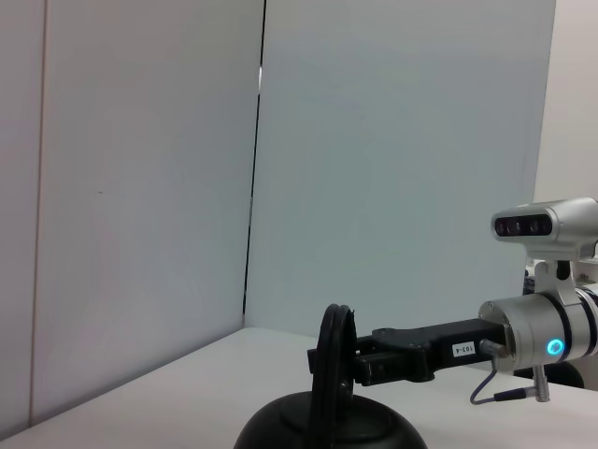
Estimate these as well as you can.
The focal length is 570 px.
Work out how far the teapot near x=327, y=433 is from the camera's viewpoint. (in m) About 0.340 m
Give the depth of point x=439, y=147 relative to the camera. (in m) About 0.782 m
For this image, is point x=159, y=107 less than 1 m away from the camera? Yep
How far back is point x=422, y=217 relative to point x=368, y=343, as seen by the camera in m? About 0.343 m
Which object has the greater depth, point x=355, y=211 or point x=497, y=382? Point x=355, y=211
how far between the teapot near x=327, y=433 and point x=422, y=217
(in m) About 0.504 m
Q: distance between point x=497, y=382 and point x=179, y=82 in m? About 0.540 m
